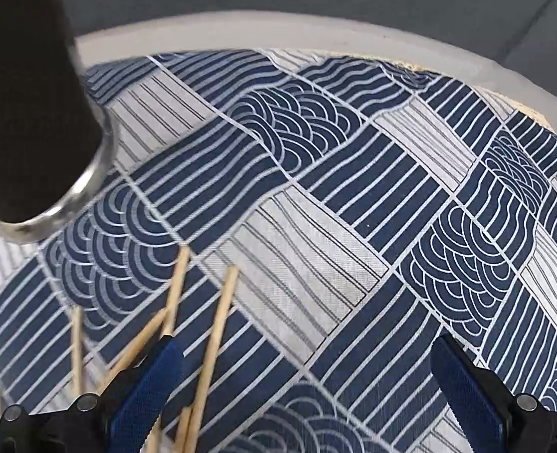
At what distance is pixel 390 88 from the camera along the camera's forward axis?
0.228 m

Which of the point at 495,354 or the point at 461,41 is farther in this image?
the point at 461,41

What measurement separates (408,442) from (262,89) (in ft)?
0.810

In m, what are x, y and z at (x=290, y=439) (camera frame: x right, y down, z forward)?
(0.004, 0.100, 0.119)

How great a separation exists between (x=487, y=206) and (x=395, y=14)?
230mm

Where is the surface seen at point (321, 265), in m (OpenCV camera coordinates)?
(0.023, 0.020, 0.159)

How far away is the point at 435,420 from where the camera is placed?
12.5 centimetres

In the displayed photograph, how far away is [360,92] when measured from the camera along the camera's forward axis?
22.1 cm

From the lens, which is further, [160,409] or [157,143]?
[157,143]

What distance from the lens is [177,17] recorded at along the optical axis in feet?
0.838

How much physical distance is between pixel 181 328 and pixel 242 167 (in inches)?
3.88

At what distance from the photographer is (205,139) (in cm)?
19.0

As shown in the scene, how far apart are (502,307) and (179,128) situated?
9.73 inches

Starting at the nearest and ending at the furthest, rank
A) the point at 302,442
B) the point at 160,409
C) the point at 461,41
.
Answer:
the point at 160,409 → the point at 302,442 → the point at 461,41

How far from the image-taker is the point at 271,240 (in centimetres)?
16.3

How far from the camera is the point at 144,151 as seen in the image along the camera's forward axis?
184 mm

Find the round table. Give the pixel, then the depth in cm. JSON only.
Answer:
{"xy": [370, 203], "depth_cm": 17.9}

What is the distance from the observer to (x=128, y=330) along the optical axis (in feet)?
0.445
